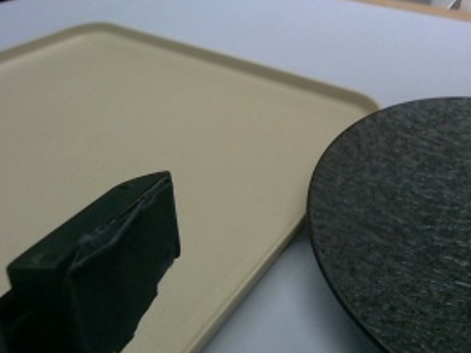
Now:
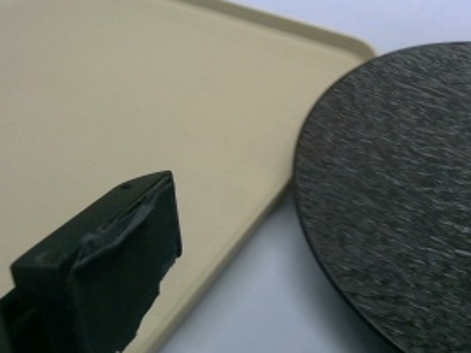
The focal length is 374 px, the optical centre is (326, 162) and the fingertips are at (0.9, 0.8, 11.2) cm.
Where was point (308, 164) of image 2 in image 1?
[321, 203]
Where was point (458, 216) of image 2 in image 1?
[457, 251]
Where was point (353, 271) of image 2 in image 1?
[363, 298]
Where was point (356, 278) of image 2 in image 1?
[366, 304]
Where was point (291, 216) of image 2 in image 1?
[305, 250]
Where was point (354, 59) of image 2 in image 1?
[360, 112]
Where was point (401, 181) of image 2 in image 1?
[404, 220]
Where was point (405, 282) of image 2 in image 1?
[410, 309]
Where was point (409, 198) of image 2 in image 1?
[413, 235]
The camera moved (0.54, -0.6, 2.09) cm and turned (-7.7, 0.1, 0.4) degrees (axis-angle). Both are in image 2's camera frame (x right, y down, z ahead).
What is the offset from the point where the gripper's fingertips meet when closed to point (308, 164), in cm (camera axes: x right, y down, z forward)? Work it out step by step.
Match in image 1: (321, 203)
Lens distortion: small
Without the rotation = (321, 203) rotated by (7.7, -0.1, -0.4) degrees = (320, 153)
Shift in x = 320 - 308 = 12 px
Pixels from centre = 320 - 326 = -6 px
Depth = (focal length * move right - pixels from centre * move ahead) / shift = (374 * 0.54 - (-6) * 2.09) / 12 = (201.96 - (-12.54)) / 12 = 214.5 / 12 = 17.9 cm
Right of the camera = (x - centre x) * depth / focal length = (308 - 326) * 17.9 / 374 = -0.9 cm
Down from the camera = (y - centre y) * depth / focal length = (164 - 162) * 17.9 / 374 = 0.1 cm
Offset = (right, down, depth) - fingertips = (-0.9, 0.1, 17.9) - (0.9, 0.8, 11.2) = (-1.8, -0.7, 6.7) cm
Is that point where the fingertips would close? no
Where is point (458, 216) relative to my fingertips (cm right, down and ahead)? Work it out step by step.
Match in image 1: (457, 251)
Lens distortion: small
Without the rotation = (457, 251) rotated by (7.7, -0.1, -0.4) degrees = (454, 198)
Shift in y = 198 - 216 = -18 px
Pixels from centre = 198 - 162 = 36 px
Depth = (focal length * move down - pixels from centre * move ahead) / shift = (374 * (-0.6) - 36 * 2.09) / (-18) = (-224.4 - 75.24) / (-18) = -299.64 / (-18) = 16.6 cm
Right of the camera = (x - centre x) * depth / focal length = (458 - 326) * 16.6 / 374 = 5.9 cm
Down from the camera = (y - centre y) * depth / focal length = (216 - 162) * 16.6 / 374 = 2.4 cm
Offset = (right, down, depth) - fingertips = (5.9, 2.4, 16.6) - (0.9, 0.8, 11.2) = (5.0, 1.6, 5.4) cm
Is that point where the fingertips would close? no
